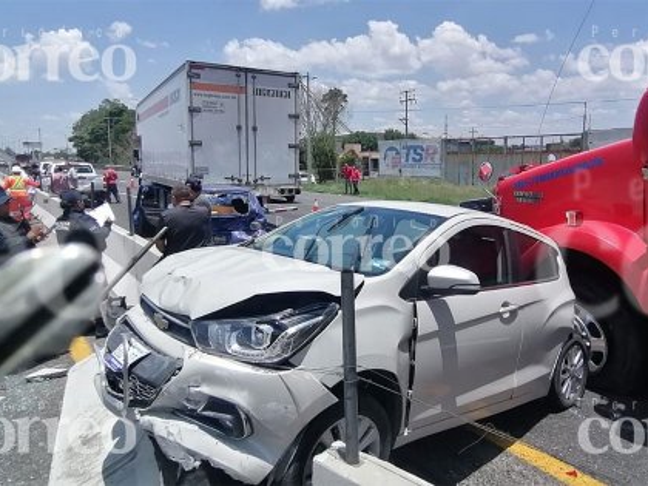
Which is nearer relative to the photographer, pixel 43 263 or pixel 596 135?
pixel 43 263

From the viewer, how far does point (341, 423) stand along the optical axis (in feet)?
10.1

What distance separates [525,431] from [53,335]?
4.46 m

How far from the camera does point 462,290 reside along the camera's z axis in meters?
3.44

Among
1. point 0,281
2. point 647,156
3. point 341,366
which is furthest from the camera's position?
point 0,281

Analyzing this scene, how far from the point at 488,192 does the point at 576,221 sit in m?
1.87

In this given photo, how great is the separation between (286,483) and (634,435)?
274 centimetres

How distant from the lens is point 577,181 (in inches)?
214

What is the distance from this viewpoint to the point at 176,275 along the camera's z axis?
365 cm

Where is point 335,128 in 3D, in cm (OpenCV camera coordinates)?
(126, -1215, 6640)

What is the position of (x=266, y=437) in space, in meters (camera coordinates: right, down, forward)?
(-0.26, 0.89, 2.86)

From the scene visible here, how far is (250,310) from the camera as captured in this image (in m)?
3.12

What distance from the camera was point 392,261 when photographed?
3575 mm

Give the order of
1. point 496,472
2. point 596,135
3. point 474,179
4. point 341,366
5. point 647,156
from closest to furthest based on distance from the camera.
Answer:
1. point 341,366
2. point 496,472
3. point 647,156
4. point 596,135
5. point 474,179

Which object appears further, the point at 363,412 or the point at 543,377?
the point at 543,377

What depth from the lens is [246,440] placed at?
287 centimetres

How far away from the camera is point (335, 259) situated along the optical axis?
12.6 feet

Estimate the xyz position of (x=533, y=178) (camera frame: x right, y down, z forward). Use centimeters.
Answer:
(202, -63, 592)

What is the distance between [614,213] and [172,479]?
156 inches

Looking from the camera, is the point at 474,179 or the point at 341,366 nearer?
the point at 341,366

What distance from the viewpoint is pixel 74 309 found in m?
6.44

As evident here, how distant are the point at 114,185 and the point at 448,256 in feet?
81.3

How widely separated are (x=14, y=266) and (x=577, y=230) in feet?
15.9
